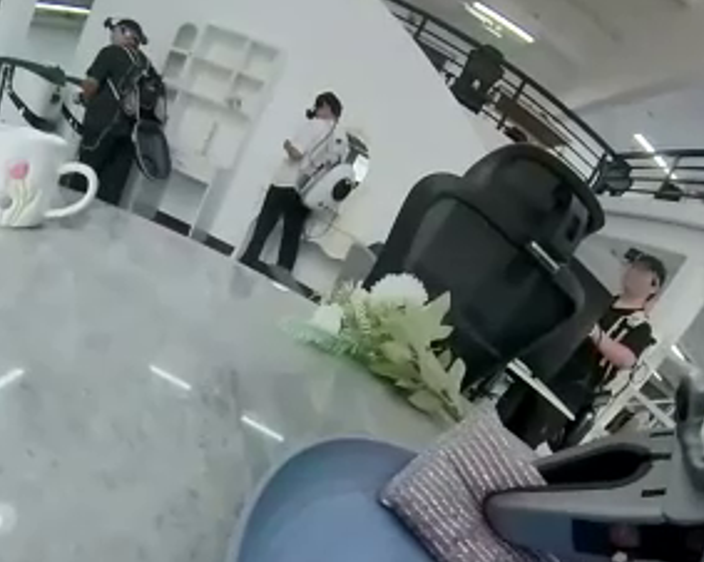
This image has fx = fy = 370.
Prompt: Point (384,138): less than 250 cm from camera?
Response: No.

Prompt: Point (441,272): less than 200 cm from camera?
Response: Yes.

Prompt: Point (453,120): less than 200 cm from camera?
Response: No.

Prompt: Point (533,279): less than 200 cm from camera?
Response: Yes.

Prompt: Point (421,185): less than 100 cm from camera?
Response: Yes.

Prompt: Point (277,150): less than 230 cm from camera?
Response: No.

